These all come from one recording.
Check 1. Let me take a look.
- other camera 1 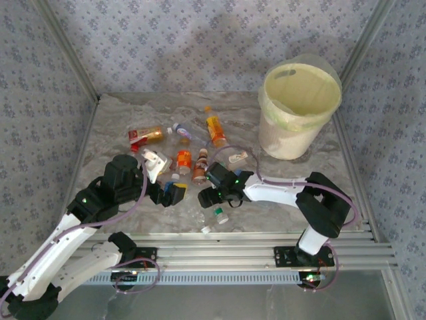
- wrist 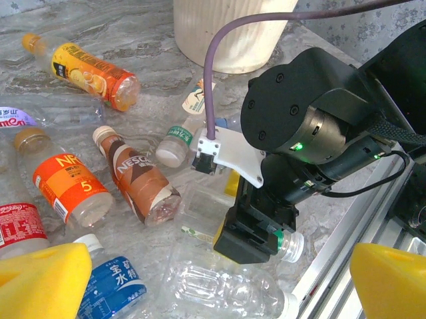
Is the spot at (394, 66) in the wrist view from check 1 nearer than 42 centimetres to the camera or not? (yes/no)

Yes

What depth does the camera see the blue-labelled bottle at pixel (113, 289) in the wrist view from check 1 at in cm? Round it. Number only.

25

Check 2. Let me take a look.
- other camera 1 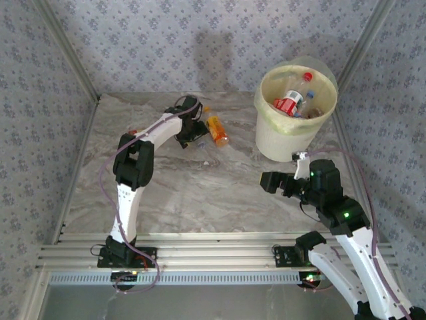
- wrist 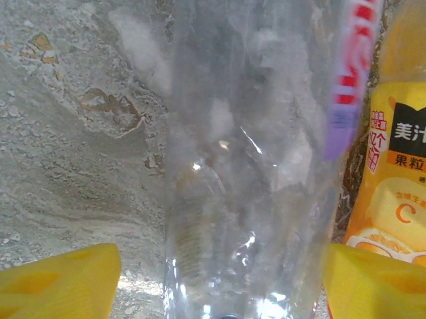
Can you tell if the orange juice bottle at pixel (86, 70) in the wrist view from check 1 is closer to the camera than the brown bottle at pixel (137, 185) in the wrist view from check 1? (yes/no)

No

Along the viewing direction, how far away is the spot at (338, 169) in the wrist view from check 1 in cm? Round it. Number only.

21

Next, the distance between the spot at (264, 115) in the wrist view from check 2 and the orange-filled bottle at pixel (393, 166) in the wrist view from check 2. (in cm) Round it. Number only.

5

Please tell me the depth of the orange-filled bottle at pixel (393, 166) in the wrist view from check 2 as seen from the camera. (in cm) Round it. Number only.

10

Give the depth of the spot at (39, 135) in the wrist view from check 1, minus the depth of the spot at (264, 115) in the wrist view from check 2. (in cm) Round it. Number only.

23

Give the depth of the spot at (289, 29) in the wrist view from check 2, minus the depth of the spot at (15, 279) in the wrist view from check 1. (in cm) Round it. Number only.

4

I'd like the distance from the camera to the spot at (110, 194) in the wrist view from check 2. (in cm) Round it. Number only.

10

